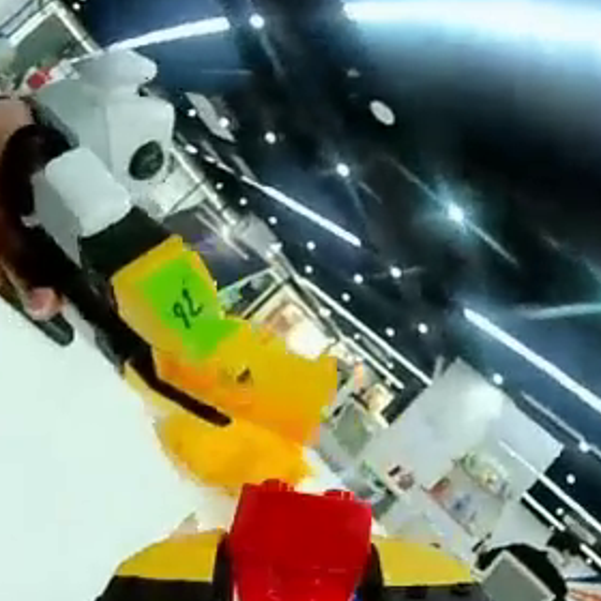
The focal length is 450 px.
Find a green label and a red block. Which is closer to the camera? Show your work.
Green label: at (179, 288), depth ≈ 13.2 cm
Red block: at (297, 546), depth ≈ 9.7 cm
Depths: 9.7 < 13.2
Closer: red block
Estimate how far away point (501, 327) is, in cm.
418.0
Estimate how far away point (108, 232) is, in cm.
13.5
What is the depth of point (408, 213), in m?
4.012
